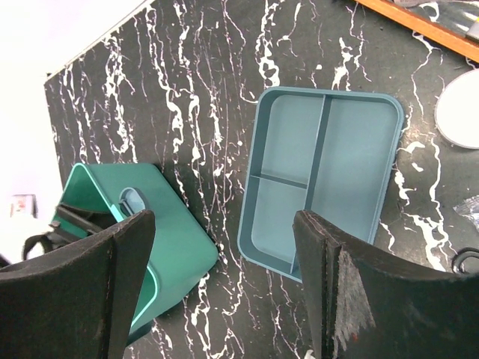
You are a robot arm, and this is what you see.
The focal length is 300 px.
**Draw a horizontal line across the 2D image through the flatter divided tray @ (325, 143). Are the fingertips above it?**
no

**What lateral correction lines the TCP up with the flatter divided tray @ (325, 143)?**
right by 10.7 centimeters

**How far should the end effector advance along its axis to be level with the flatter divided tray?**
16.2 centimeters

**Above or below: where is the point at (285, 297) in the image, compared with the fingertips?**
below

